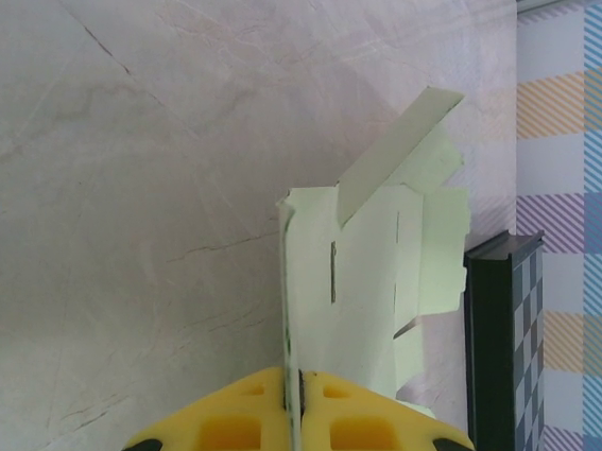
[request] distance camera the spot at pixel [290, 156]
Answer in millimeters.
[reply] 199 millimeters.
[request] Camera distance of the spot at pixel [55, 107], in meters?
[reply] 0.117 meters.
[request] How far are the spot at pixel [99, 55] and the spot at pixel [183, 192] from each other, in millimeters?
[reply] 50 millimeters.
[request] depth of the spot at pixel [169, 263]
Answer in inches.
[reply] 5.7 inches.
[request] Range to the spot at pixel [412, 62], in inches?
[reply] 12.2 inches.
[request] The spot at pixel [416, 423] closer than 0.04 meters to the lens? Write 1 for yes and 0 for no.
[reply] 0
